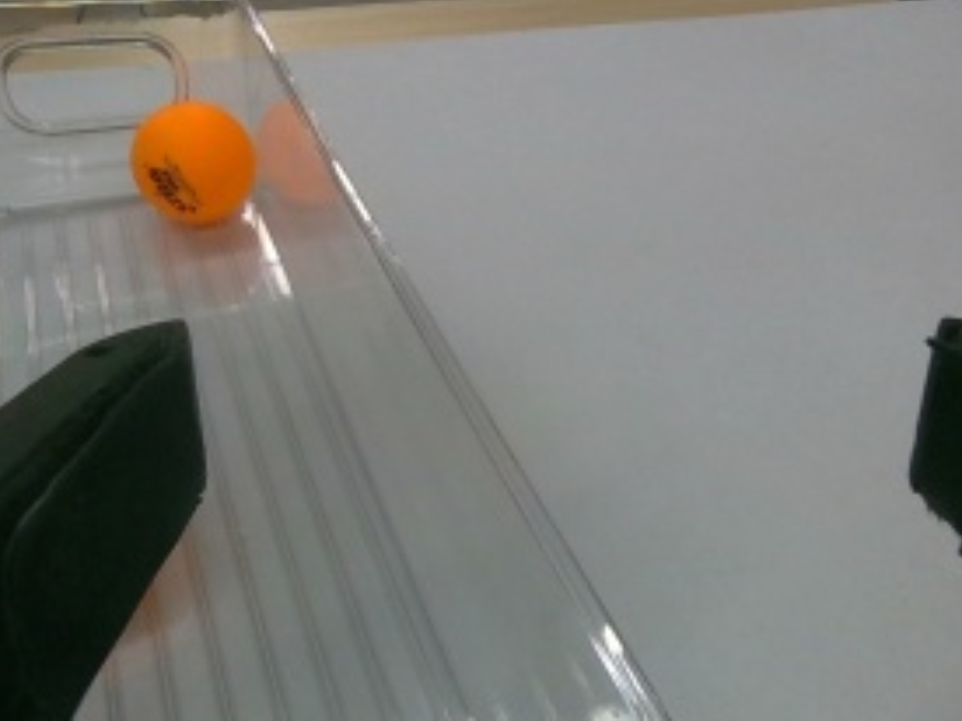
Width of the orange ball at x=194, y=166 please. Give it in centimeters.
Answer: Around 4 cm
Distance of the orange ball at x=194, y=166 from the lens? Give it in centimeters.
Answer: Around 24 cm
